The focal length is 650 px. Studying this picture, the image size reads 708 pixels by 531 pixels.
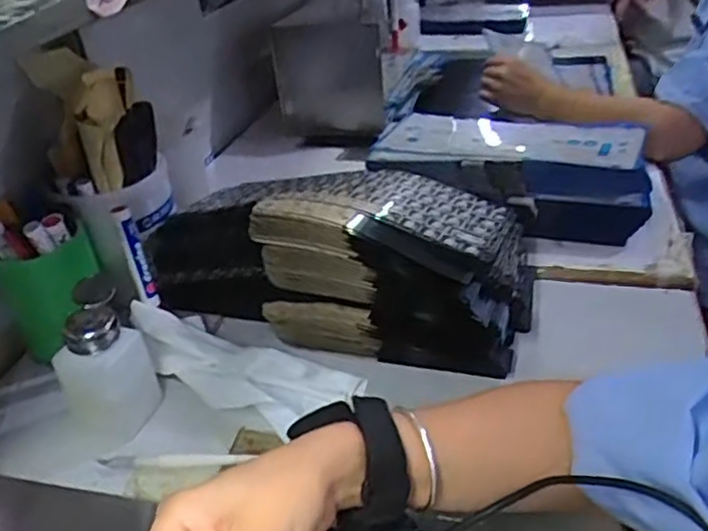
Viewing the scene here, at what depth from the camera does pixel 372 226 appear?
0.538 metres

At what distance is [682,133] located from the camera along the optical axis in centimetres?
84.4

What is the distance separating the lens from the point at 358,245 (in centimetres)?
52.4

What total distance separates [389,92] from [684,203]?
1.700ft

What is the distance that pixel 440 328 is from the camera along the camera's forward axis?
53.5cm

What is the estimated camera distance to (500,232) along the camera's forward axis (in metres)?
0.567

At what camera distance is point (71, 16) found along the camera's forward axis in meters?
0.309

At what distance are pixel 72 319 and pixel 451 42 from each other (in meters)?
1.193

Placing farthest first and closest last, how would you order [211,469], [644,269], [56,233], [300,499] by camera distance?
[644,269] > [56,233] > [211,469] > [300,499]

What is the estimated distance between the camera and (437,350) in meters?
0.550

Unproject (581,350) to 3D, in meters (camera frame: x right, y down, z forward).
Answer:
(0.217, 0.081, 0.618)

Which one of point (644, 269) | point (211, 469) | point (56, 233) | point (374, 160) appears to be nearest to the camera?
point (211, 469)

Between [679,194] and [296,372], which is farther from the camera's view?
[679,194]

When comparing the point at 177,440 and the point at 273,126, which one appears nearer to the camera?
the point at 177,440

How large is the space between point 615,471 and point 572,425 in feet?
0.129

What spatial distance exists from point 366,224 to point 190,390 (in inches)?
8.29

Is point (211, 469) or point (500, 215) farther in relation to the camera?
point (500, 215)

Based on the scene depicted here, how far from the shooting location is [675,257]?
0.671 meters

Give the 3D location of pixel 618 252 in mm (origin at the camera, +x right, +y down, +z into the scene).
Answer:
(277, -14, 680)

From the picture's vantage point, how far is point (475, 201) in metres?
0.602

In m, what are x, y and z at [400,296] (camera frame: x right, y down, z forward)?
(0.038, 0.025, 0.529)

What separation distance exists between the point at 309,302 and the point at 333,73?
533 millimetres

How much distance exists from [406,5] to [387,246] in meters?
1.181
